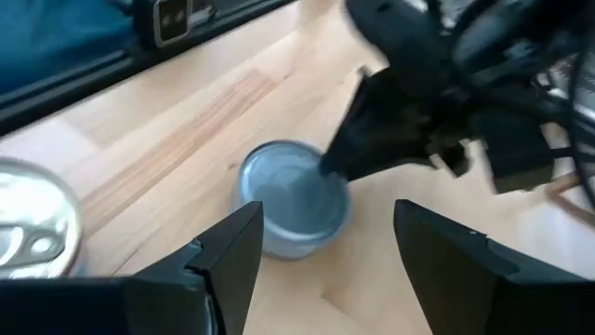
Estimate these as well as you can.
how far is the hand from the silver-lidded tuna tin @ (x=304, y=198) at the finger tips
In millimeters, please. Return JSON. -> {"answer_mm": 117}
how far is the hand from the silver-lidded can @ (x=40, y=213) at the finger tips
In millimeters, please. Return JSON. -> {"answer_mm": 141}
